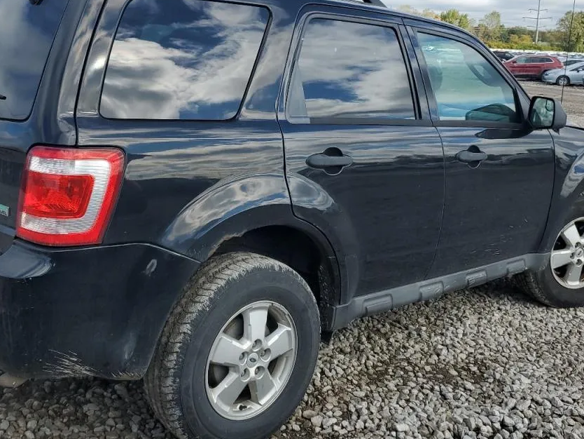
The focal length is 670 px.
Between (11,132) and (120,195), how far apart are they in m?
0.46

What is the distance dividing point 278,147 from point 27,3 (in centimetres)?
112

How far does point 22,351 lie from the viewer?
2.25 metres

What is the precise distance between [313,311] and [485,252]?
4.53ft

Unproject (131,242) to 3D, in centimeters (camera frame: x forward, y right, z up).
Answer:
(230, -55, -8)

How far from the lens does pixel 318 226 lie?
285 centimetres

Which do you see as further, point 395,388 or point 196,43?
point 395,388

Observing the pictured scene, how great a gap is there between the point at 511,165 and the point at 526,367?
110 centimetres

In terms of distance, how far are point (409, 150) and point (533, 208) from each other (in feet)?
3.93

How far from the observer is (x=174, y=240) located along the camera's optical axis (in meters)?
2.39

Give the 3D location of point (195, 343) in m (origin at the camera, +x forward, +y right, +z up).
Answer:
(2.49, -0.36, -0.46)

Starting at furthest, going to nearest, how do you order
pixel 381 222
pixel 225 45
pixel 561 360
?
1. pixel 561 360
2. pixel 381 222
3. pixel 225 45

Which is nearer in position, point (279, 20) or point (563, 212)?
point (279, 20)

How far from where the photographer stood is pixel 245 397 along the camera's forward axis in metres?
2.82

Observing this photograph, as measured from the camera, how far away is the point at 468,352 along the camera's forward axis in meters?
3.88

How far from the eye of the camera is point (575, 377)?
3661 mm

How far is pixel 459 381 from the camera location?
11.6 feet

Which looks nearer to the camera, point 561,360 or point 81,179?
point 81,179

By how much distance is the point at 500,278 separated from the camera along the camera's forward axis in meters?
4.43

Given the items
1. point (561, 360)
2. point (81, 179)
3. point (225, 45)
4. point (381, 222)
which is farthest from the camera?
point (561, 360)

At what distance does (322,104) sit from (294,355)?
1093mm

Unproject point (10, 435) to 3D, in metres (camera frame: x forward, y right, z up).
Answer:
(2.78, -1.17, -0.90)

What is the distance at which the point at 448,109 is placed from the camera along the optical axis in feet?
11.7
